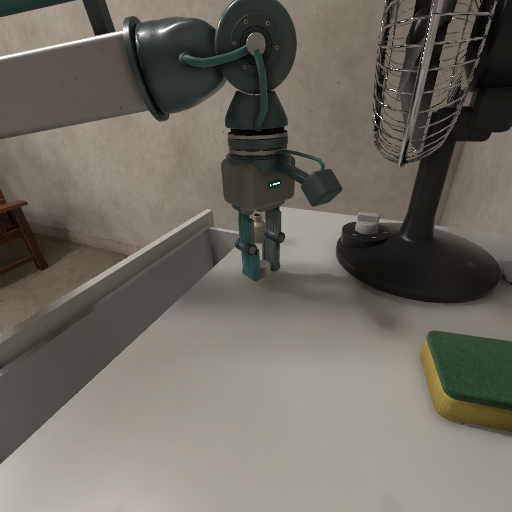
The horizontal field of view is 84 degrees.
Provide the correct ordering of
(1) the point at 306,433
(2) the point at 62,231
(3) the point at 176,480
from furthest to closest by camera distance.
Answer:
(2) the point at 62,231, (1) the point at 306,433, (3) the point at 176,480

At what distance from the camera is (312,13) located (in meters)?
1.160

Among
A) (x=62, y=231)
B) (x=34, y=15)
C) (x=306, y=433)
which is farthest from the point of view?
(x=62, y=231)

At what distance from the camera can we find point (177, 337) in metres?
0.302

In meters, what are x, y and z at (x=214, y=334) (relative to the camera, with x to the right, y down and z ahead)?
(-0.044, 0.084, 0.304)

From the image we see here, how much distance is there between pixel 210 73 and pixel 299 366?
27.1 cm

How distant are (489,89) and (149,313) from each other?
582mm

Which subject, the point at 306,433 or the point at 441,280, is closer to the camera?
the point at 306,433

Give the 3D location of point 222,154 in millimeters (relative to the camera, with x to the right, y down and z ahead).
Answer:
(-192, -581, 1631)

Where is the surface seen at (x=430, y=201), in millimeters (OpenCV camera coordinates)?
(220, -69, 359)

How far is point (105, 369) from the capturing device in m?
0.270

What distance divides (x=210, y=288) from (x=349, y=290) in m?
0.179

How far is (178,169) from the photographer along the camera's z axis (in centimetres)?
181.1

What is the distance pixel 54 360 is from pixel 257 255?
1.040 ft

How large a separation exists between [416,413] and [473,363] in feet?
0.194

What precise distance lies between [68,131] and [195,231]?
2052mm

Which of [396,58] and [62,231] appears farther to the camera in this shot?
[62,231]

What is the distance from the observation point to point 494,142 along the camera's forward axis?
31.52 inches

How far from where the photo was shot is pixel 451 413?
0.212 m

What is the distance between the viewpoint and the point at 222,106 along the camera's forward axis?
1.499 meters

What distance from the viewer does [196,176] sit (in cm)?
177.8

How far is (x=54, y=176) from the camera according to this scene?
2.387 metres

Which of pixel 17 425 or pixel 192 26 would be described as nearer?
pixel 192 26
